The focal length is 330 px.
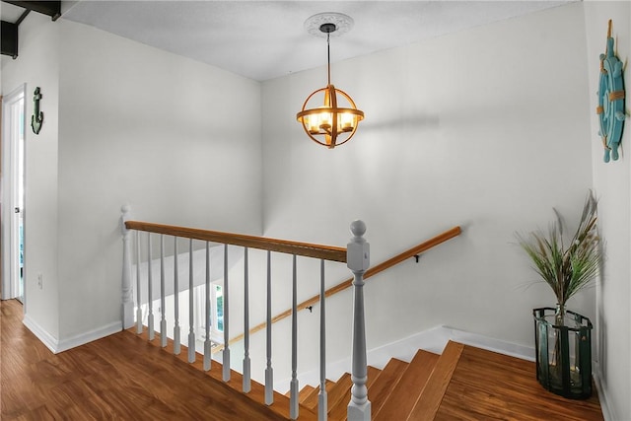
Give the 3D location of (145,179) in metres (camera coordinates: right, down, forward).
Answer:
(-1.44, -0.26, 2.83)

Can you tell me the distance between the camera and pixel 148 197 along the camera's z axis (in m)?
2.85

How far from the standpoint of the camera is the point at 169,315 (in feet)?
17.2

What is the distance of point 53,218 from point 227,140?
1.68 m

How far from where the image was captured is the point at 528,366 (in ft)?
7.40

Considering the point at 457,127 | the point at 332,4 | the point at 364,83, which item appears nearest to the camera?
the point at 332,4

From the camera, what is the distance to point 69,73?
239 centimetres

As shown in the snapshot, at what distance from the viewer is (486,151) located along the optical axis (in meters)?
2.51

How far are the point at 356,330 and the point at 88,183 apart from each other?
7.34 ft

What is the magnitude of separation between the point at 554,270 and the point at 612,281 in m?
0.34

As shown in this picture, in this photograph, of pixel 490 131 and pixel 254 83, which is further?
pixel 254 83

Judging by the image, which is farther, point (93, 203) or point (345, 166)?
point (345, 166)

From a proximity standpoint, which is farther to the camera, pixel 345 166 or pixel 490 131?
pixel 345 166

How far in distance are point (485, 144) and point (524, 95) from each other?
405 mm

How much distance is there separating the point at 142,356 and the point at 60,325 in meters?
0.67

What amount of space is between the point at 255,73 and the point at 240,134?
67cm

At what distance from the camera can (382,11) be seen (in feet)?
7.54

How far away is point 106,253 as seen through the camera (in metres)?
2.60

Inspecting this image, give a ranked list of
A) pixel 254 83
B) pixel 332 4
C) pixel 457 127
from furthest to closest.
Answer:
pixel 254 83
pixel 457 127
pixel 332 4

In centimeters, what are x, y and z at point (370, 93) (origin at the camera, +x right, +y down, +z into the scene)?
(50, -107, 305)

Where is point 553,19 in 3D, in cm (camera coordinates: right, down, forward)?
(162, -130, 227)

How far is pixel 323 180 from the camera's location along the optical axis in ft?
11.2

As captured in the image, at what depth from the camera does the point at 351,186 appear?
3.21 meters
